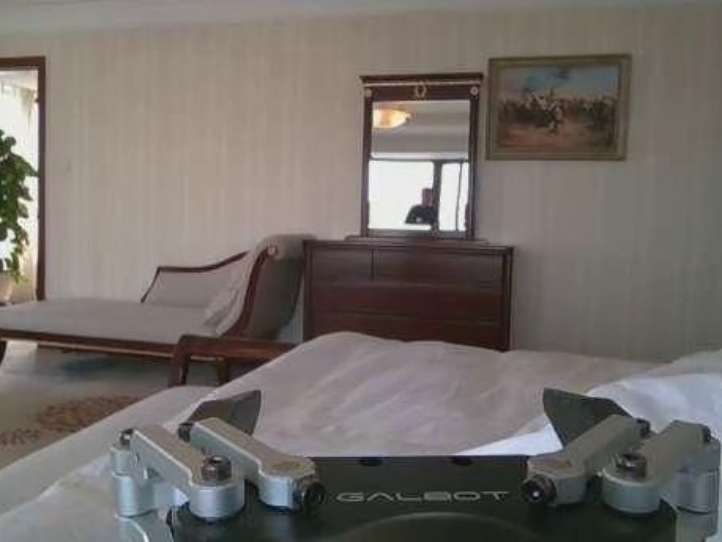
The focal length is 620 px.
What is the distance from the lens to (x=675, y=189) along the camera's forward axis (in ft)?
11.052

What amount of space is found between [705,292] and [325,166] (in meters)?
2.273

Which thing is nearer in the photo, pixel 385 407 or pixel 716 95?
pixel 385 407

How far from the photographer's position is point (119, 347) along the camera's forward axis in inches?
134.06

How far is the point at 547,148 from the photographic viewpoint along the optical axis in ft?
11.476

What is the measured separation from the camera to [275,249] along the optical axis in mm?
3179

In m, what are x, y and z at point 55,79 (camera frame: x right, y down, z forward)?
(-2.036, -1.281, 4.145)

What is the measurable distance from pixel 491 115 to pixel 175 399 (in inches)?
99.18

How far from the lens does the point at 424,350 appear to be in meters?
1.664

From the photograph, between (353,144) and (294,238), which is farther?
(353,144)

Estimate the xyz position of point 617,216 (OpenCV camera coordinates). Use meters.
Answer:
(1.431, -0.305, 3.446)

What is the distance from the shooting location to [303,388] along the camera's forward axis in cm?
133.3

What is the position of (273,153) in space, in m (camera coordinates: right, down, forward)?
(-0.541, -0.730, 3.861)

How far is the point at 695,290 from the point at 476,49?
1.821 m

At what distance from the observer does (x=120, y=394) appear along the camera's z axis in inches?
127.67

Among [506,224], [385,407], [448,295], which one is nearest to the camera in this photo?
[385,407]

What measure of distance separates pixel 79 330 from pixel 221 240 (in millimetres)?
994

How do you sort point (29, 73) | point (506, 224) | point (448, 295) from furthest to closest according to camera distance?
point (29, 73)
point (506, 224)
point (448, 295)

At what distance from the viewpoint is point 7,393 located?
320.8 cm

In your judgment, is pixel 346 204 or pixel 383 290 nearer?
pixel 383 290

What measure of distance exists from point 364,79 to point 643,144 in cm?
161.1

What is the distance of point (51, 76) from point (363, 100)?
7.053ft

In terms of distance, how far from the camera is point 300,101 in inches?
149.60
